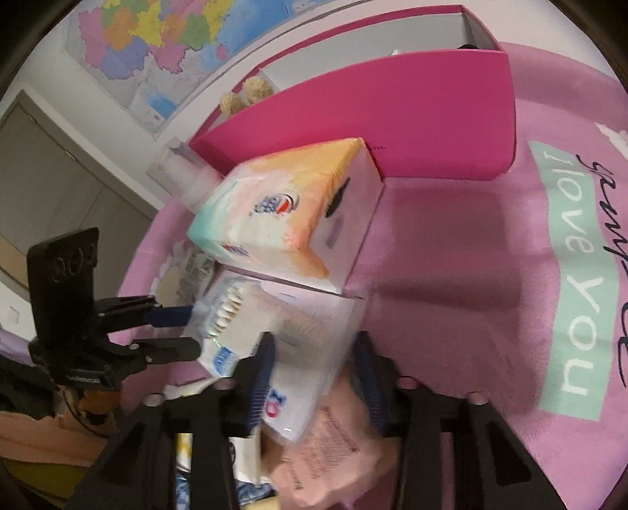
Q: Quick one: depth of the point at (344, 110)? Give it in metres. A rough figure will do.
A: 0.12 m.
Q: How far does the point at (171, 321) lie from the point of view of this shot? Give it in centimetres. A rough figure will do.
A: Approximately 19 cm.
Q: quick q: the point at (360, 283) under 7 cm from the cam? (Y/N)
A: N
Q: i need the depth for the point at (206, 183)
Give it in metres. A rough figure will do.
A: I'd say 0.18 m.
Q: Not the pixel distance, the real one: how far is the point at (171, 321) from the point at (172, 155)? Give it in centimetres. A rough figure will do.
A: Somewhere around 14 cm.
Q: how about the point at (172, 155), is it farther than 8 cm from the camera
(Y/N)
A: Y
